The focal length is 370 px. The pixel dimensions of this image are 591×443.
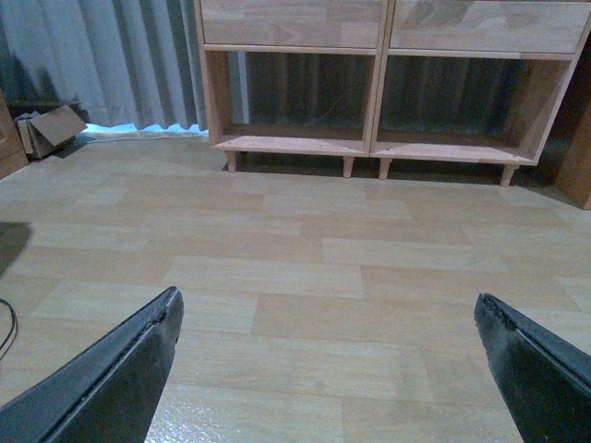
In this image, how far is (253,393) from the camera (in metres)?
0.641

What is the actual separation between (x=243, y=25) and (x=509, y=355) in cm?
125.5

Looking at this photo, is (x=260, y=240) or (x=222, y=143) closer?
(x=260, y=240)

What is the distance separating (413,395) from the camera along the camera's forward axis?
64.4cm

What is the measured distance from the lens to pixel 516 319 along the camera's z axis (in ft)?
0.283

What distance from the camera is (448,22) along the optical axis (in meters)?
1.094

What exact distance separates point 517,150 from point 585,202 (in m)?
0.302

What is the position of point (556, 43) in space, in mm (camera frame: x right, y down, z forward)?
(783, -548, 1095)

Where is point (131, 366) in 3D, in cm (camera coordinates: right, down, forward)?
(-3.4, 2.9, 7.6)

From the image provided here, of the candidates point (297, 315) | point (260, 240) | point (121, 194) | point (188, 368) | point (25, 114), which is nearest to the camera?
point (188, 368)

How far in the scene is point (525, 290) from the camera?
88.0 centimetres

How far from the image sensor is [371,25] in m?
1.114

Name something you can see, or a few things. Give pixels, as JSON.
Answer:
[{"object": "cardboard box", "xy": [53, 127]}]

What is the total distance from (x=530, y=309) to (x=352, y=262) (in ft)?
1.370

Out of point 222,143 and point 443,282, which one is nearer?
point 443,282

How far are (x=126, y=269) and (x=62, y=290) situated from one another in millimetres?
142

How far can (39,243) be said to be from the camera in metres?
1.007

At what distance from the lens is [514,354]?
0.279 ft
